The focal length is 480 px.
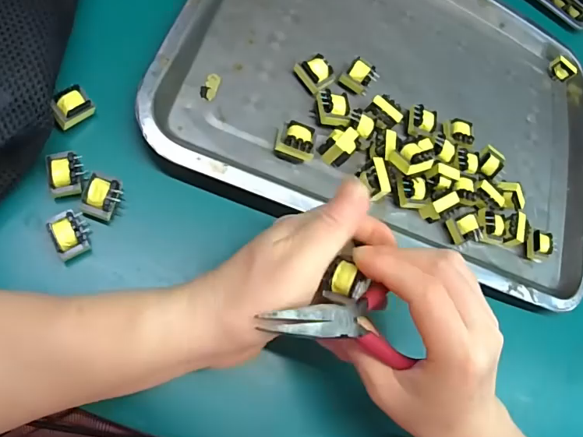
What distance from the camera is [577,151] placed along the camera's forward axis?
1.327 feet

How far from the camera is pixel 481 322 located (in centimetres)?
21.4

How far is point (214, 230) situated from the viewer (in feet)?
0.96

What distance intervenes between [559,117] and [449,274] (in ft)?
0.99

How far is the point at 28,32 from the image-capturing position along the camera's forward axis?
21.8cm

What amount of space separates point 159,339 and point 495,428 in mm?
180

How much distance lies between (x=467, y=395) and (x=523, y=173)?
250mm

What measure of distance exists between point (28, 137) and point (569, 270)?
1.400 feet

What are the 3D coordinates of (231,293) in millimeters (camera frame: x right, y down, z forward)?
(-25, 32, 200)

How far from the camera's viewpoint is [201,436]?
25.7 centimetres

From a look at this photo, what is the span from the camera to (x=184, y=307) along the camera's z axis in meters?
0.20

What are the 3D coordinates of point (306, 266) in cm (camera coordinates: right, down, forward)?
(0.6, 2.0, 20.3)

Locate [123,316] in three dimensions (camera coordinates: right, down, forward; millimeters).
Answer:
(-72, 43, 194)

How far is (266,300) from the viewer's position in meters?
0.20

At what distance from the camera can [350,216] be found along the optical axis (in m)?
0.21

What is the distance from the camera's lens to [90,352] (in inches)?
7.42
